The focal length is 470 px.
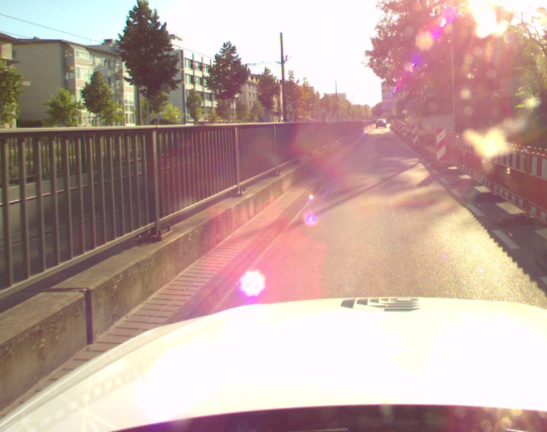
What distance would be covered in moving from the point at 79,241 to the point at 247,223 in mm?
3328

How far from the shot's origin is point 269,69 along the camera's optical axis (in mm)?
37444

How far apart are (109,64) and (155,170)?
79.2 m

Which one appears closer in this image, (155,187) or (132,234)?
(132,234)

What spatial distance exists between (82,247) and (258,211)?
154 inches

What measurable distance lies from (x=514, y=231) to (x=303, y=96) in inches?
1683

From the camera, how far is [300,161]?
1198cm

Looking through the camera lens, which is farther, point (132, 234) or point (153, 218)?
point (153, 218)

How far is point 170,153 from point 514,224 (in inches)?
188

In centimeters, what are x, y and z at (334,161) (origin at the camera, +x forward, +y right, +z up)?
(1663, 216, 185)

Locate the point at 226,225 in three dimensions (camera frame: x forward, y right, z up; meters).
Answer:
(6.01, -0.51, -0.09)

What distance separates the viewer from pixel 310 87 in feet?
186

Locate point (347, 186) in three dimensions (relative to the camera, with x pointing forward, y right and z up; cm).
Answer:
(1139, 180, 67)

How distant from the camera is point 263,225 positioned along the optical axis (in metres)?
6.71

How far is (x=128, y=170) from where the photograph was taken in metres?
4.26

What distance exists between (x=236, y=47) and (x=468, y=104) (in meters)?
16.4

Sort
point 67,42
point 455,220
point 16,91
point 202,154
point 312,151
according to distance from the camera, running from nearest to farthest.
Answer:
point 202,154 < point 455,220 < point 312,151 < point 16,91 < point 67,42

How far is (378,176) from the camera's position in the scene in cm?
1313

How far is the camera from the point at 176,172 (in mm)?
5176

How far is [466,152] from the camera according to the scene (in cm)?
1128

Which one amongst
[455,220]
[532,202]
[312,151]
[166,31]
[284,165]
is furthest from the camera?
[166,31]

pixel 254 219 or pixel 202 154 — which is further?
pixel 254 219

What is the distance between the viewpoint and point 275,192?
8613 millimetres
